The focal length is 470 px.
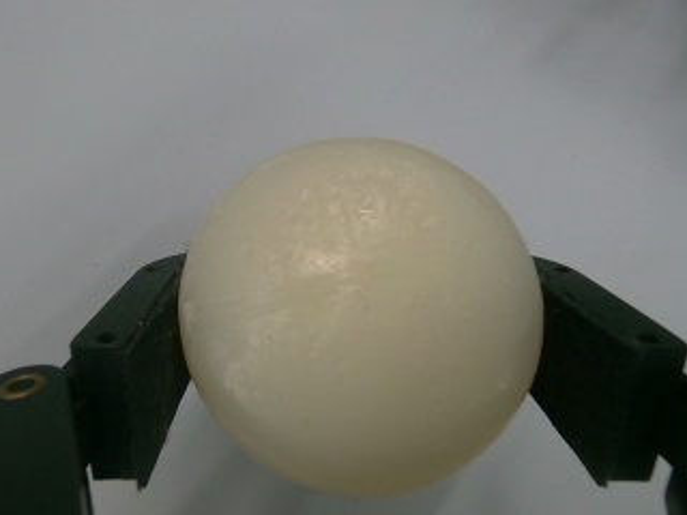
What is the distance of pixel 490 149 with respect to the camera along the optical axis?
17.3cm

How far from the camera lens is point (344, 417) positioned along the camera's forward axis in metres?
0.064

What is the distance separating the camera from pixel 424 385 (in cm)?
6.6

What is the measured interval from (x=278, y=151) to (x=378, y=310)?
0.363 feet

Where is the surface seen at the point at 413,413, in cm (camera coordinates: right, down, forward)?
(0.9, 2.2, 6.5)

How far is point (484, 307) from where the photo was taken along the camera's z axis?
7.0 cm

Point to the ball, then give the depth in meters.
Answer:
(361, 316), 0.067 meters

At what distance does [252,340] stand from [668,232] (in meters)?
0.158

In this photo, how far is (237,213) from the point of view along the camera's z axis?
0.074 metres

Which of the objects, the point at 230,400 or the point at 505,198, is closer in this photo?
the point at 230,400

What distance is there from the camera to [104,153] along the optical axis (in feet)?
0.517

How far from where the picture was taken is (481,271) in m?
0.072

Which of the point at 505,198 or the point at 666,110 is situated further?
the point at 666,110

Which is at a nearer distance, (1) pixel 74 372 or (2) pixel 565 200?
(1) pixel 74 372

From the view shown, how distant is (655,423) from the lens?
0.236 feet

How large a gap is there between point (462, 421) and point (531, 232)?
10.8cm

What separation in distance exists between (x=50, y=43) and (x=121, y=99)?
44 millimetres

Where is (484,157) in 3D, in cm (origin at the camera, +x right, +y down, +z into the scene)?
(5.0, -3.6, 17.1)
